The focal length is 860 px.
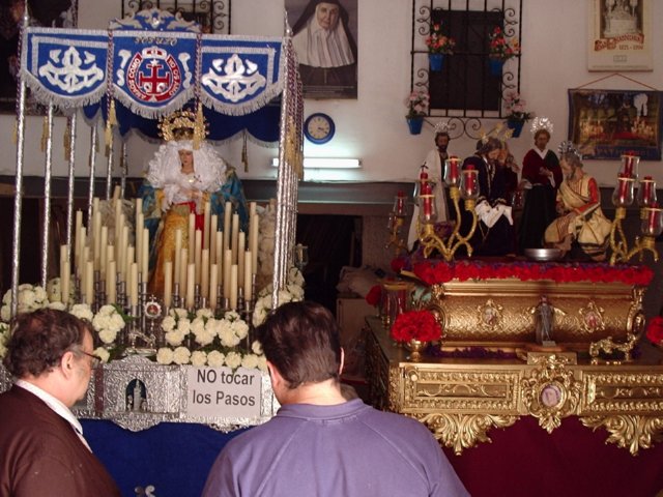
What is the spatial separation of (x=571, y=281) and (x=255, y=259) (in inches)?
79.8

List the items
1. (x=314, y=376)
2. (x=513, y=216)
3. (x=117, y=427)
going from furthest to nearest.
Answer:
(x=513, y=216) → (x=117, y=427) → (x=314, y=376)

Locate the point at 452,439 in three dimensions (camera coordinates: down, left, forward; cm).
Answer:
(115, -73, 515)

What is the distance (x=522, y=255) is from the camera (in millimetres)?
6539

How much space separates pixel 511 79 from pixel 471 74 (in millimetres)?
409

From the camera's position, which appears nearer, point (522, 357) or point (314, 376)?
point (314, 376)

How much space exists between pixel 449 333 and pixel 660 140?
4648mm

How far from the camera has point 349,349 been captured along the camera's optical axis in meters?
8.86

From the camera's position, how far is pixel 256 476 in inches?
80.3

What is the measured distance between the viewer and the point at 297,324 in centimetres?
215

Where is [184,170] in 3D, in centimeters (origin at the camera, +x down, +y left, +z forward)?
(-59, 110, 642)

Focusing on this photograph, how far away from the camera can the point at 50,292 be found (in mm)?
5590

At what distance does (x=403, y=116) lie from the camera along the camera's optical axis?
8891mm

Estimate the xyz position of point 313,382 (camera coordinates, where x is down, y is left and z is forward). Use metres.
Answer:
(0.33, 0.05, 2.14)

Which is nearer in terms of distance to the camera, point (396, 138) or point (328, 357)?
point (328, 357)

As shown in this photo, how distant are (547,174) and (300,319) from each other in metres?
5.23

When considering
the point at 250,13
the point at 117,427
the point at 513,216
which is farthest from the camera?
the point at 250,13

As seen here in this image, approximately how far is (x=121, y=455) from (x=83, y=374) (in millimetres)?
2527

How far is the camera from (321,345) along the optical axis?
214 centimetres

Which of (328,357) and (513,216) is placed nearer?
(328,357)

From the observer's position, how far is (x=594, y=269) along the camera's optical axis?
5441mm

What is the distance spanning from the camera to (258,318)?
5.07m

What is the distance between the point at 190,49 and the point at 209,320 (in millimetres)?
1589
